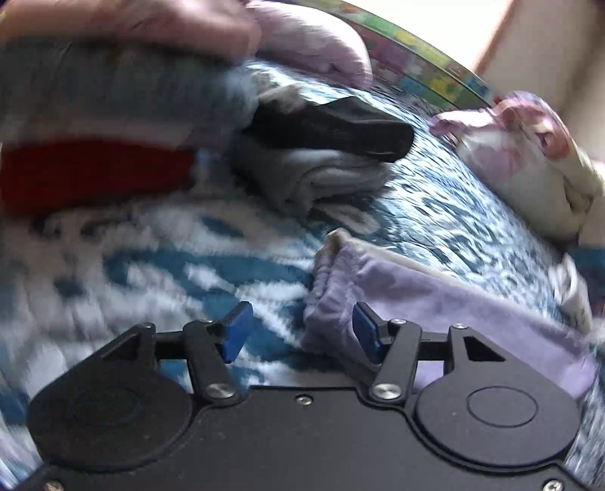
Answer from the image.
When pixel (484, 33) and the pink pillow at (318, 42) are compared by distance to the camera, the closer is the pink pillow at (318, 42).
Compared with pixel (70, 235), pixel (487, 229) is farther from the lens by 337 mm.
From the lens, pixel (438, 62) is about 1243 mm away.
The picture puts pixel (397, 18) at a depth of 1165 mm.
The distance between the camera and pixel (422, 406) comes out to 52 mm.
